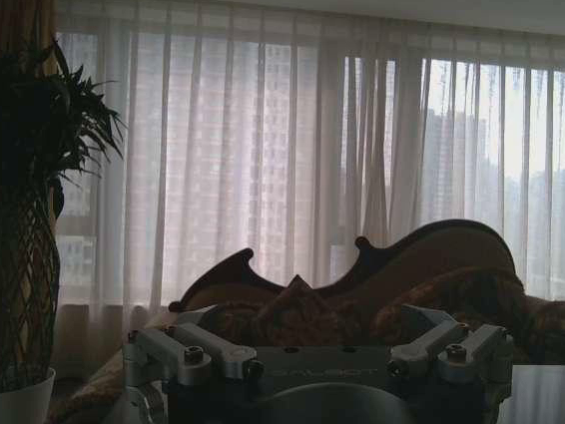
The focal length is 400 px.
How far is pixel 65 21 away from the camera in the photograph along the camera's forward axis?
235.6 centimetres

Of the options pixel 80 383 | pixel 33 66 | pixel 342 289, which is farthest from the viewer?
pixel 80 383

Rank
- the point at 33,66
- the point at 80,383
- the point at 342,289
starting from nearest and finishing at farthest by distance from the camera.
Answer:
the point at 33,66 < the point at 342,289 < the point at 80,383

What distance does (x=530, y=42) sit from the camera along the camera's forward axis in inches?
102.93

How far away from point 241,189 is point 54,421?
1.677m

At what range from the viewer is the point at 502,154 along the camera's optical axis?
2.572m

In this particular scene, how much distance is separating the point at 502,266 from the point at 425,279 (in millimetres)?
407

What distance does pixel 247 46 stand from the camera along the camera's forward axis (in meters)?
2.437

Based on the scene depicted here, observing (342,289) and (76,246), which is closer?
(342,289)

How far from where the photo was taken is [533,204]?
8.426 feet

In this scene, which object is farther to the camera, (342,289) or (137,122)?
(137,122)

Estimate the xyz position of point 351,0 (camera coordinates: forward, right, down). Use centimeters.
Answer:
(217.7, 38.4, -117.4)

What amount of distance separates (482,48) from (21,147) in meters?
2.713

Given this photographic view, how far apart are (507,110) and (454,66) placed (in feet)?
1.521

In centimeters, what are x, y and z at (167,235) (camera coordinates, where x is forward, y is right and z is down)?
(237.0, -69.5, 14.3)

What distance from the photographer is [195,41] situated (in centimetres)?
241.2

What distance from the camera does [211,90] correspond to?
241.4cm

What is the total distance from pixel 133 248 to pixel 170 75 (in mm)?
1072

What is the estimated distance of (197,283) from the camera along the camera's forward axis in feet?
5.831

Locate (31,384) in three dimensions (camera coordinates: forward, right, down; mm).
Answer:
(1610, -1040, 716)

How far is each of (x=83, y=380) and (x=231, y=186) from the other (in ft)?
4.750

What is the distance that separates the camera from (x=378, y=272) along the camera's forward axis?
72.99 inches
